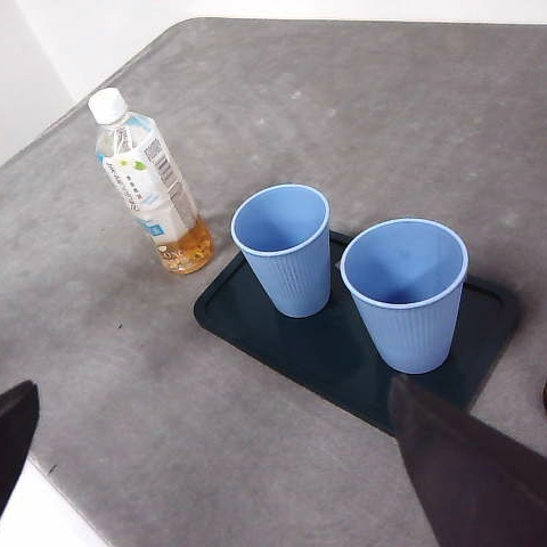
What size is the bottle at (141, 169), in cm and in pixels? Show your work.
Real size: about 21.1 cm
Edge pixels: (99, 90), (195, 269)
Size in the image = sqrt((195 - 99)^2 + (269 - 90)^2) = 203 px
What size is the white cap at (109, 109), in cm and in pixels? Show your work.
Real size: about 3.0 cm
Edge pixels: (99, 90), (116, 120)
Size in the image = sqrt((116 - 99)^2 + (120 - 90)^2) = 34 px
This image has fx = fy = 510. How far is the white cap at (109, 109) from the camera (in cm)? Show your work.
Distance from the camera = focal length * real size / size in the image = 510 * 3.0 / 34 = 45.0 cm
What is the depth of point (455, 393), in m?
0.395
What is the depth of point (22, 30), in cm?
131.2
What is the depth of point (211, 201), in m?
0.648
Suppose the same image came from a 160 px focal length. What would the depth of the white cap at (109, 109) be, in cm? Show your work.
Distance from the camera = focal length * real size / size in the image = 160 * 3.0 / 34 = 14.1 cm
